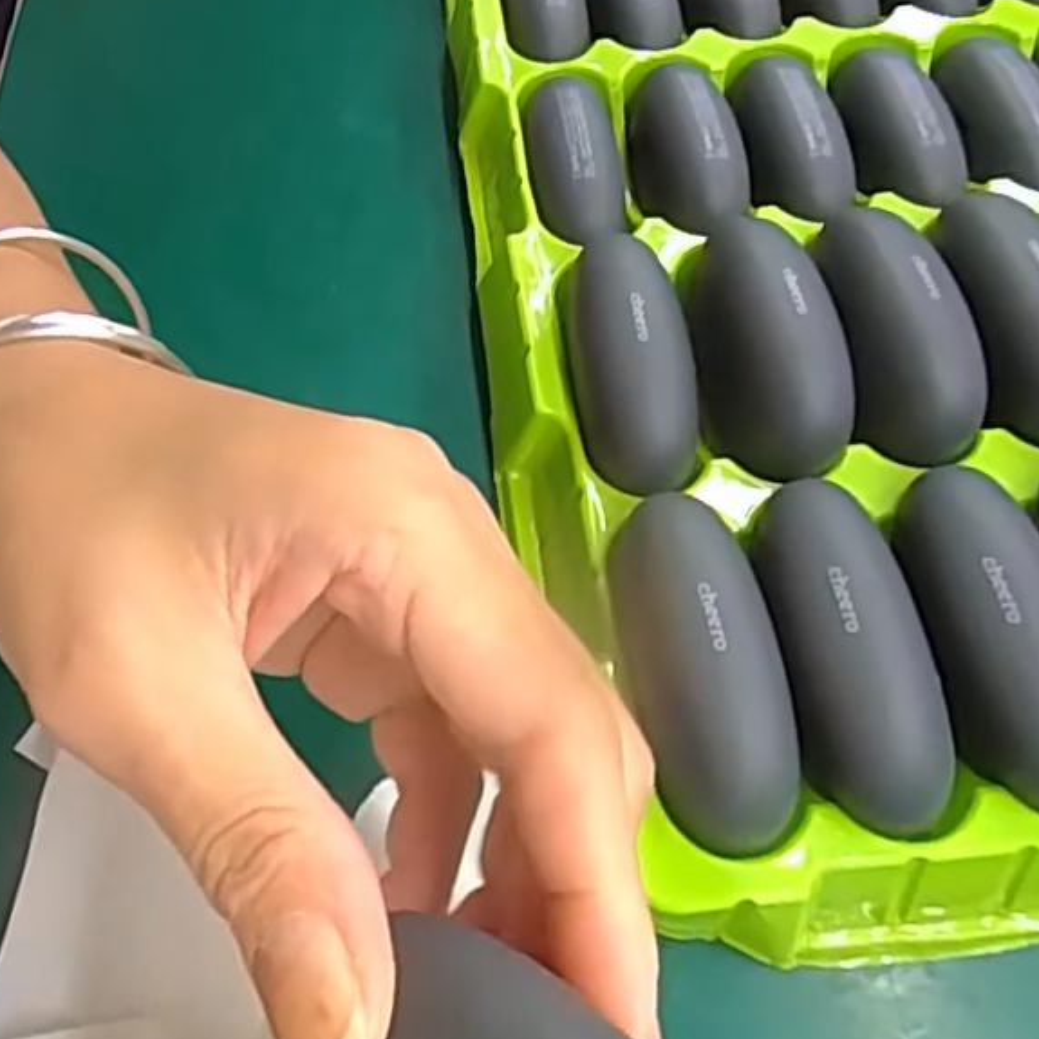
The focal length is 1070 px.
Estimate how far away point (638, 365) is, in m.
0.238
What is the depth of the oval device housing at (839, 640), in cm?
20.3
